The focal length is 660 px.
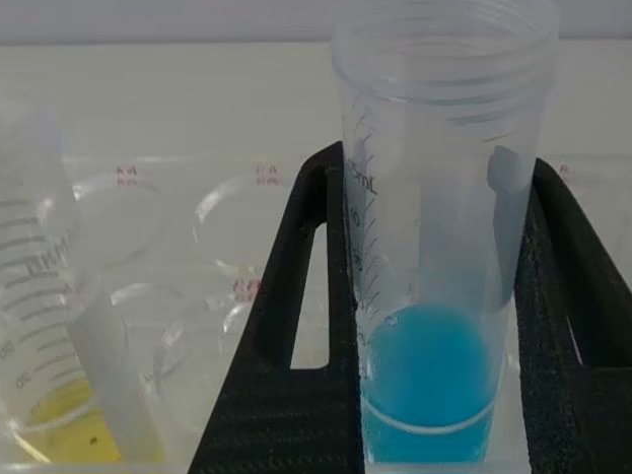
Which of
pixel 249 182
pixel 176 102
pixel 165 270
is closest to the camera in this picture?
pixel 165 270

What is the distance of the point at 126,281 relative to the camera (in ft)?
0.785

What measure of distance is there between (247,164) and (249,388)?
0.670ft

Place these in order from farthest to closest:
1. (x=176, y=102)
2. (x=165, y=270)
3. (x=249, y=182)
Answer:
(x=176, y=102) → (x=249, y=182) → (x=165, y=270)

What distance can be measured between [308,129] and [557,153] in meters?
0.108

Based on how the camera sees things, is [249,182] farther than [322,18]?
No

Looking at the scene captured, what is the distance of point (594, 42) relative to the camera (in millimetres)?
321

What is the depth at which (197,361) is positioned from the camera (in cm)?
21.5

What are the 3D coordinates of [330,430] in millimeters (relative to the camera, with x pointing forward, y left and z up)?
(74, -2, -21)

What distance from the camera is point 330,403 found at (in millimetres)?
77

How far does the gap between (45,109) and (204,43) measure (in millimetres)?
84

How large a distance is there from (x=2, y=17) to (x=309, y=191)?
0.961ft

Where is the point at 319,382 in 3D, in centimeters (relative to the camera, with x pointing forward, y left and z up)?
(8.0, -0.1, -1.7)

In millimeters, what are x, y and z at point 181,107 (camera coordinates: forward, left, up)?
(306, 62, 60)

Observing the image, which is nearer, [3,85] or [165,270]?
[165,270]

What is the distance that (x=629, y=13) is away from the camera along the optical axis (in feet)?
1.024

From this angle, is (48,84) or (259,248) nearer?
(259,248)

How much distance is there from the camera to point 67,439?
149 millimetres

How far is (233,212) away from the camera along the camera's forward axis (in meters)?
0.260

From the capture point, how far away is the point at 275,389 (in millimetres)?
80

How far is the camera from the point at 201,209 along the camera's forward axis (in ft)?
0.858

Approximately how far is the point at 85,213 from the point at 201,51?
0.117m
